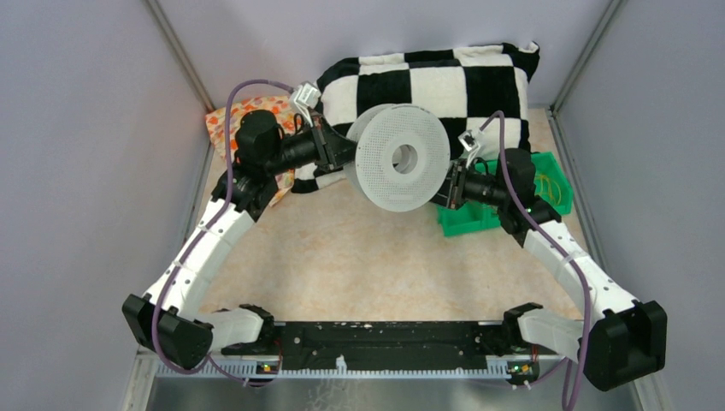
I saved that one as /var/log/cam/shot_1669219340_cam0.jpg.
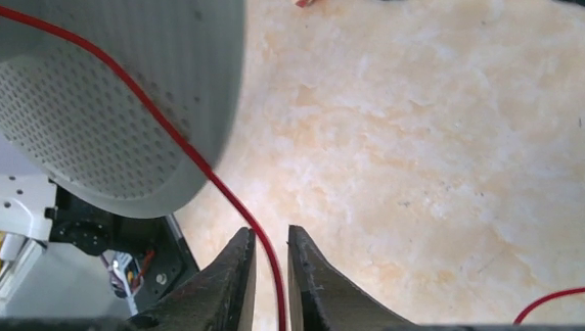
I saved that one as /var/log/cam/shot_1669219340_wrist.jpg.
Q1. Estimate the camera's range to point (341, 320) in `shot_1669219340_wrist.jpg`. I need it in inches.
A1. 2.9 in or so.

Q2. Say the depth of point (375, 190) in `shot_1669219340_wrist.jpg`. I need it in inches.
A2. It's about 16.4 in away.

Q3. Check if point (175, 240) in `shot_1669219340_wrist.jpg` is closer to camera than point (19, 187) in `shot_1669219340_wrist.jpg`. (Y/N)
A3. N

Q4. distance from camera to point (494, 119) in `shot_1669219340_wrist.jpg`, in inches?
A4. 14.4 in, roughly.

